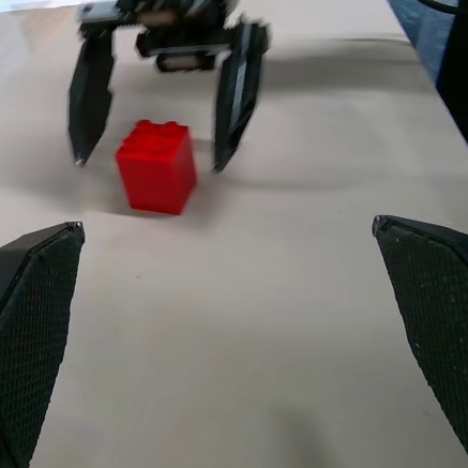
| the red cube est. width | 4.3 centimeters |
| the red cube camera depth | 20.9 centimeters |
